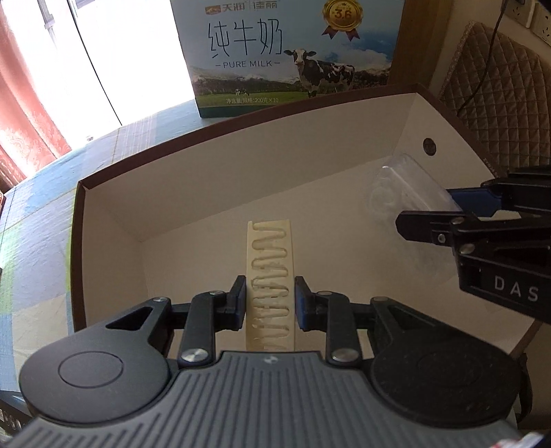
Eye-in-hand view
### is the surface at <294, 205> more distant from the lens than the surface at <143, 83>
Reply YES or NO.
NO.

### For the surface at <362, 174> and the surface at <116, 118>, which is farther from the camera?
The surface at <116, 118>.

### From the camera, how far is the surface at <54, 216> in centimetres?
30 cm.

